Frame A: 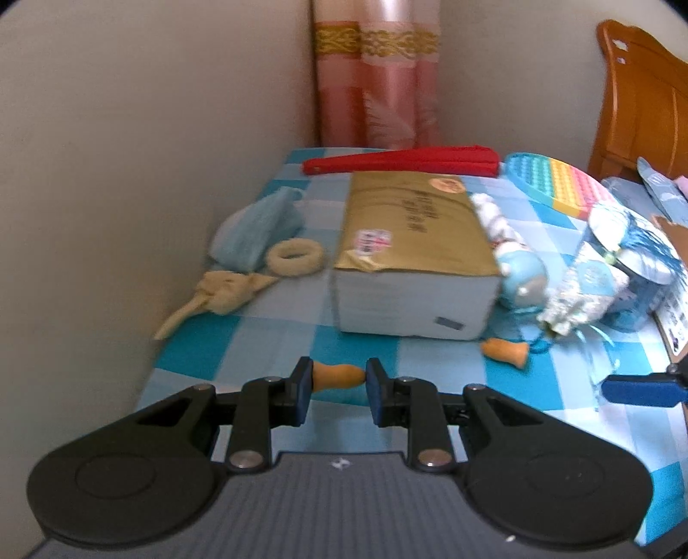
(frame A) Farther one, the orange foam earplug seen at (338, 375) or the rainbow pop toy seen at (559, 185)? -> the rainbow pop toy
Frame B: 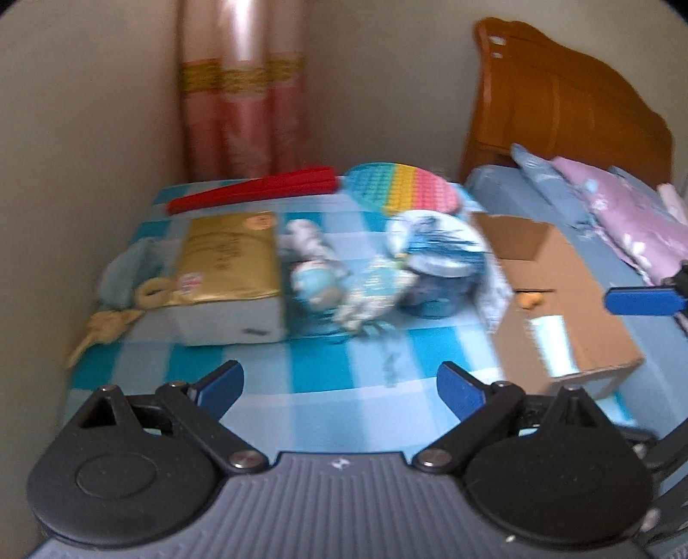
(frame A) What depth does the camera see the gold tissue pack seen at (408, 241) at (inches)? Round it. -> 7 inches
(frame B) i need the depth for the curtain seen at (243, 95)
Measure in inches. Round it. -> 19 inches
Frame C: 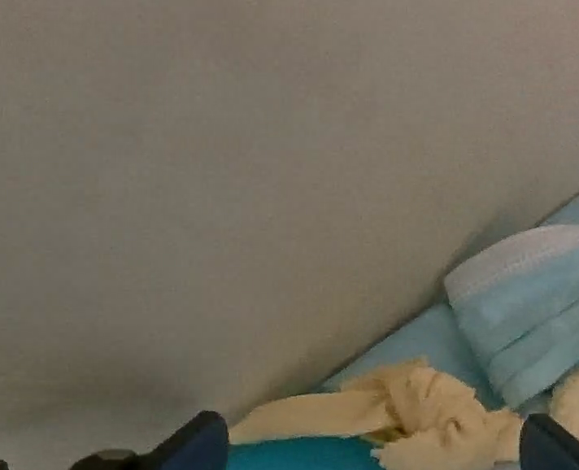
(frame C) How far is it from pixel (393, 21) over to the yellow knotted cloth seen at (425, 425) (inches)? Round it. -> 4 inches
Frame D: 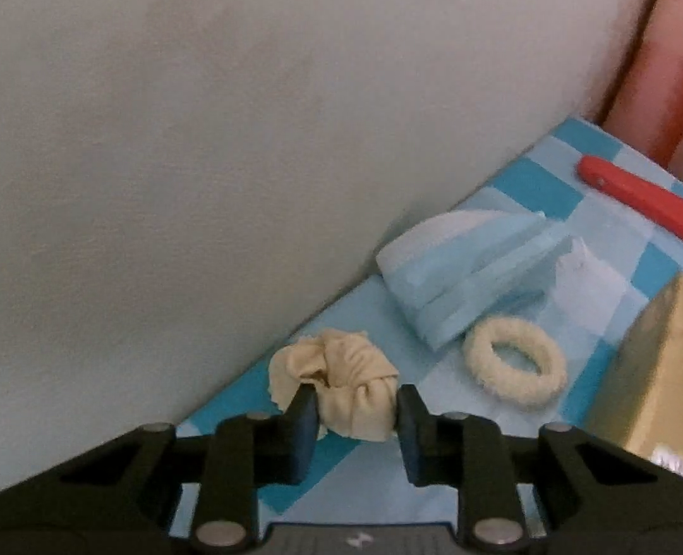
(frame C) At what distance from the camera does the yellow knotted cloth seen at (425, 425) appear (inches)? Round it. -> 7 inches
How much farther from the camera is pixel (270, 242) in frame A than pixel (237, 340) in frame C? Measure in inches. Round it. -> 4 inches
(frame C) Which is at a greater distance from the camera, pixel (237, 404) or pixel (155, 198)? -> pixel (237, 404)
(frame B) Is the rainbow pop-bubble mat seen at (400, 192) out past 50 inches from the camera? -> no
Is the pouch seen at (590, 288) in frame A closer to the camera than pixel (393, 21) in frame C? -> no
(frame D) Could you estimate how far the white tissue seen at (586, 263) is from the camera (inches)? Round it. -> 10 inches
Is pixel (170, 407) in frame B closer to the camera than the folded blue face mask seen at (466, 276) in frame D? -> yes
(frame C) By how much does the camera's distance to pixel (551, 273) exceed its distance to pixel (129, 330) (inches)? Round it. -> 3 inches
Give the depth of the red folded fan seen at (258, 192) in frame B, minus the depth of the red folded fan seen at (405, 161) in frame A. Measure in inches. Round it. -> 3 inches
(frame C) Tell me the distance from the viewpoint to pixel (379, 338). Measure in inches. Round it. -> 8 inches
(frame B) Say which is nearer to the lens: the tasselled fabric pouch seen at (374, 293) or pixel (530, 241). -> the tasselled fabric pouch seen at (374, 293)
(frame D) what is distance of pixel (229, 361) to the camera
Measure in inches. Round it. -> 7 inches
